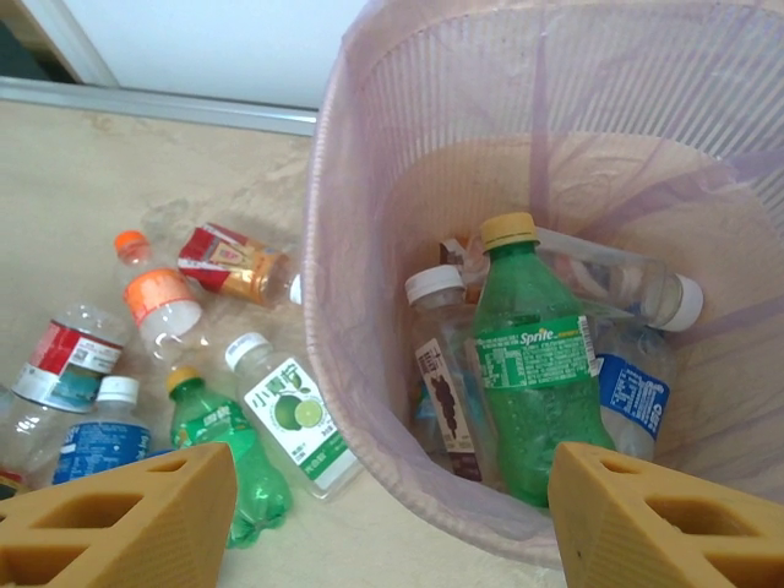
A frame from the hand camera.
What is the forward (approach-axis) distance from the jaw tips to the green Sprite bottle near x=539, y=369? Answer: I'd say 12.9 cm.
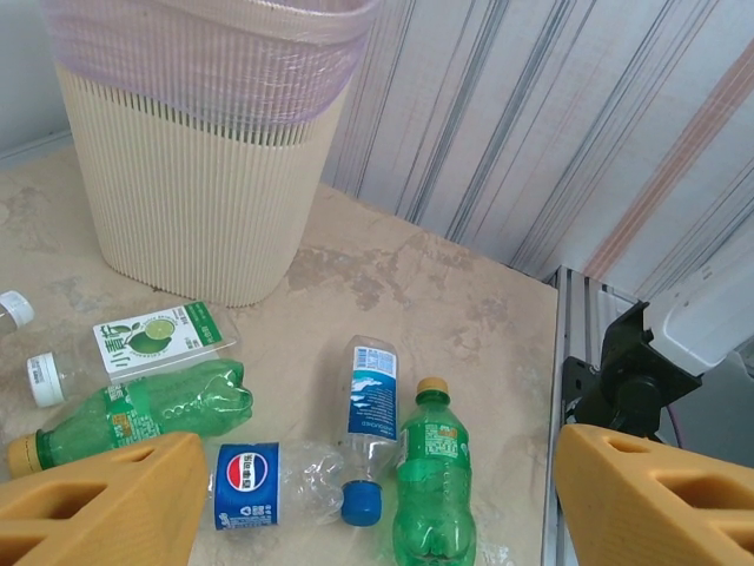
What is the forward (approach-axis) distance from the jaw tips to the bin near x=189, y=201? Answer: I'd say 31.6 cm.
